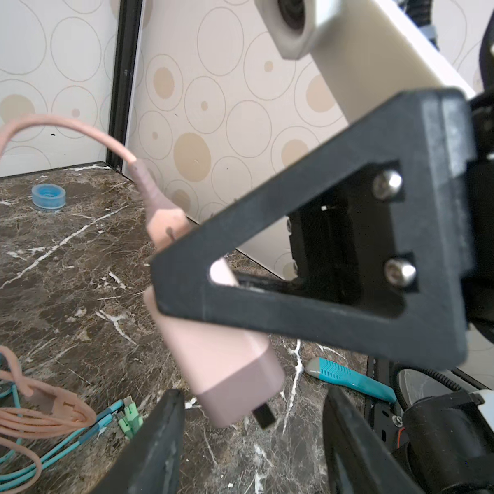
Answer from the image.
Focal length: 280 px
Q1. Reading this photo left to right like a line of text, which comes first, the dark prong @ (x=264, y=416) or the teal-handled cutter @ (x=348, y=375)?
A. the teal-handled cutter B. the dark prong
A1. B

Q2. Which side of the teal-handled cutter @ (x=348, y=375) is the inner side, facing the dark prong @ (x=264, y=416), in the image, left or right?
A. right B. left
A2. B

